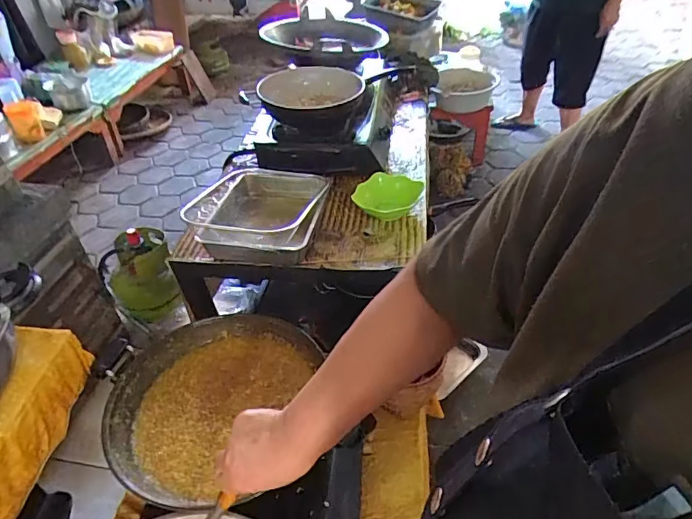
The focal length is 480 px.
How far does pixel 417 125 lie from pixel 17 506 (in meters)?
1.418

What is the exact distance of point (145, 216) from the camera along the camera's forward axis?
2.308 meters

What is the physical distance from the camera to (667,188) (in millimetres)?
193

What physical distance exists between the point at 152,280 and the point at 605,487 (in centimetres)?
153.4

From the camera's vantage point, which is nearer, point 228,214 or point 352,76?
point 228,214

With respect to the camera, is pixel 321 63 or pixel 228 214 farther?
pixel 321 63

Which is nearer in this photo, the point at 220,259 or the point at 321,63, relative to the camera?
the point at 220,259

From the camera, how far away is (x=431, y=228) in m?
1.753

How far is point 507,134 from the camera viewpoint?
267.6 cm

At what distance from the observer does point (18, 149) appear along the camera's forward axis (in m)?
2.073

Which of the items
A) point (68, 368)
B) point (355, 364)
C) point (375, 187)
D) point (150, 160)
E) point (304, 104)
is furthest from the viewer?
point (150, 160)

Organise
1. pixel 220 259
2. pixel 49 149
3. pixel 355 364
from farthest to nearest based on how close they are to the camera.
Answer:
pixel 49 149, pixel 220 259, pixel 355 364

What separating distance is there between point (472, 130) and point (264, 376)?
2.185m

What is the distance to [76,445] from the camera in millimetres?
1276

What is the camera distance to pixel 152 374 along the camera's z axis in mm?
945

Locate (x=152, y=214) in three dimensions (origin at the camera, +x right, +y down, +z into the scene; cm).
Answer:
(-94.5, -22.0, 233.0)

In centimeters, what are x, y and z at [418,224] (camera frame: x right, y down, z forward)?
(18.0, -8.6, 117.8)

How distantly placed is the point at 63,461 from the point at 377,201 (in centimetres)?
106.9

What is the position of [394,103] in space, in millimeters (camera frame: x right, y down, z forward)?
(170, -547, 1670)

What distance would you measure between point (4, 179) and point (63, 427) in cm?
62.2

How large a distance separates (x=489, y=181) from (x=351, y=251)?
5.034 feet

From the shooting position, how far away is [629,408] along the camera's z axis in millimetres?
179

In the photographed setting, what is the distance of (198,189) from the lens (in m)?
2.460
